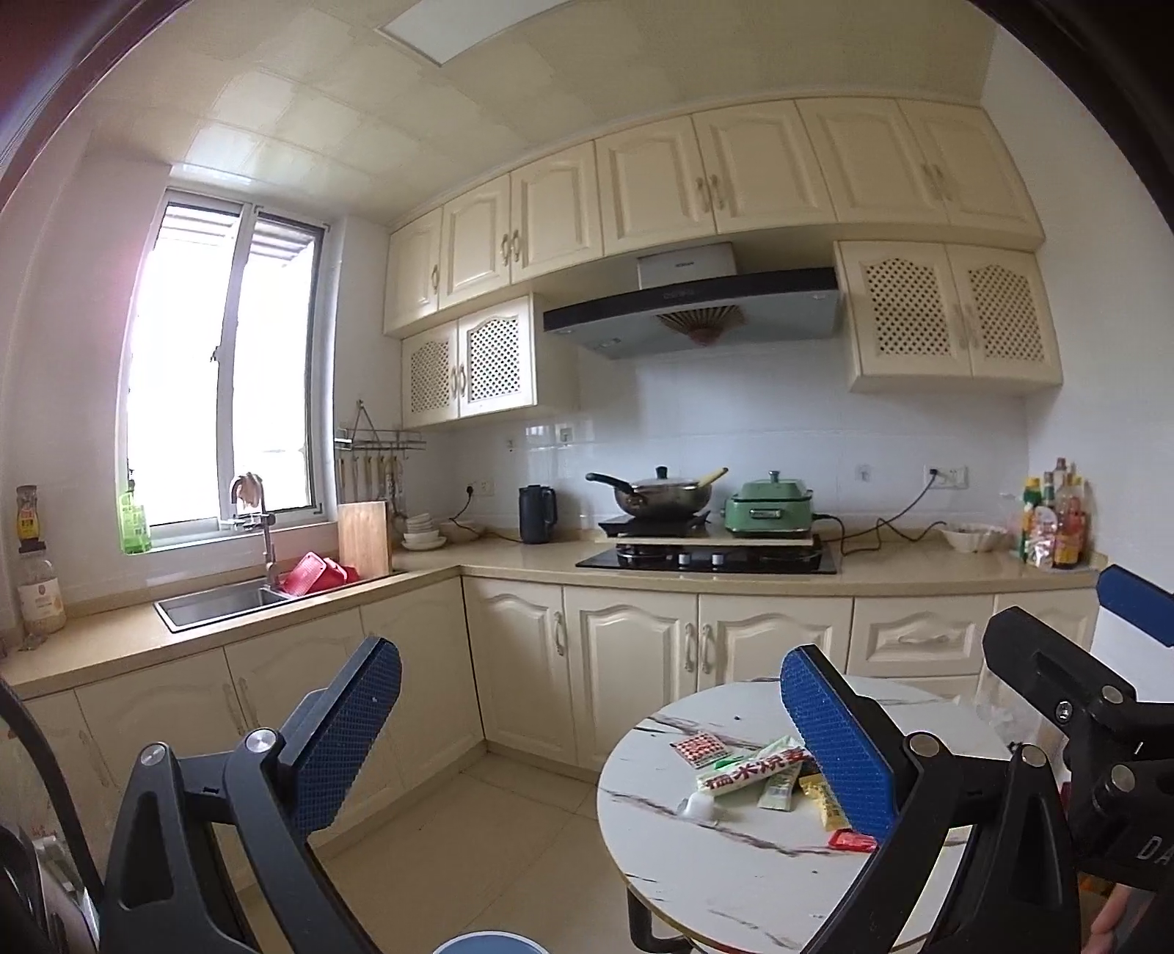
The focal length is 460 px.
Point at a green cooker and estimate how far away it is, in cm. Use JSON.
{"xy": [764, 508], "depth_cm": 120.1}
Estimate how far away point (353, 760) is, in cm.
7.7
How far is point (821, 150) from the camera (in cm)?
100.4
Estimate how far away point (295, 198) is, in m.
1.42
